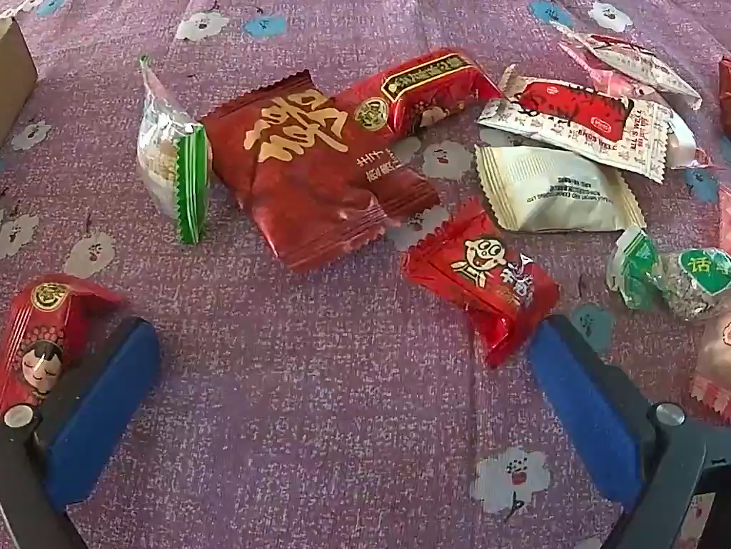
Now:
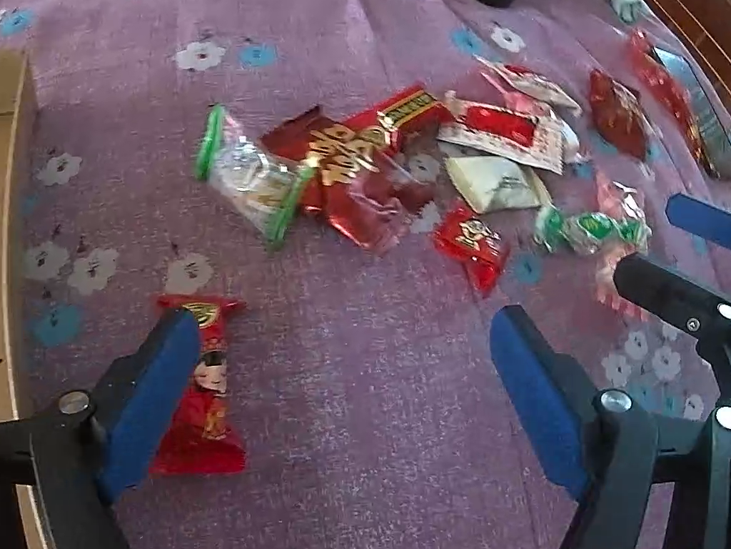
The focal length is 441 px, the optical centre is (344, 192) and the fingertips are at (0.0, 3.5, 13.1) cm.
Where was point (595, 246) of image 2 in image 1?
[703, 303]
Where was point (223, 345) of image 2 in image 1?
[61, 339]
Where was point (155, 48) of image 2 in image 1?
[159, 21]
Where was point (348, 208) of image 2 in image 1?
[275, 194]
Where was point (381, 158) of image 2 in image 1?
[367, 137]
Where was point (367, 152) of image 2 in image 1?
[338, 125]
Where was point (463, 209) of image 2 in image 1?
[481, 221]
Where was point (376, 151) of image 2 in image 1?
[359, 127]
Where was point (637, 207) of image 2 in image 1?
out of view
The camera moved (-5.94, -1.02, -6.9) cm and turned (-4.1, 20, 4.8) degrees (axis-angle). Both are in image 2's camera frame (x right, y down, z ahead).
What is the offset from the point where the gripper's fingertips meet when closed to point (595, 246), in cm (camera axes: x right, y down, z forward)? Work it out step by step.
Same point in image 1: (703, 303)
Lens distortion: too large to triangulate
Estimated depth: about 20.3 cm
Right of the camera: about 13.1 cm
Down from the camera: about 2.8 cm
From the fingertips = (right, down, depth) - fingertips = (13.1, 2.8, 20.3) - (0.0, 3.5, 13.1) = (13.1, -0.7, 7.2) cm
Would the fingertips close on that exact spot? no
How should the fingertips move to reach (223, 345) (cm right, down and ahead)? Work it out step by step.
Same point in image 1: (61, 339)
Lens distortion: too large to triangulate
Estimated depth: about 13.5 cm
Right of the camera: about -4.0 cm
Down from the camera: about 5.0 cm
From the fingertips = (right, down, depth) - fingertips = (-4.0, 5.0, 13.5) - (0.0, 3.5, 13.1) = (-4.0, 1.5, 0.4) cm
Would the fingertips close on that exact spot? maybe
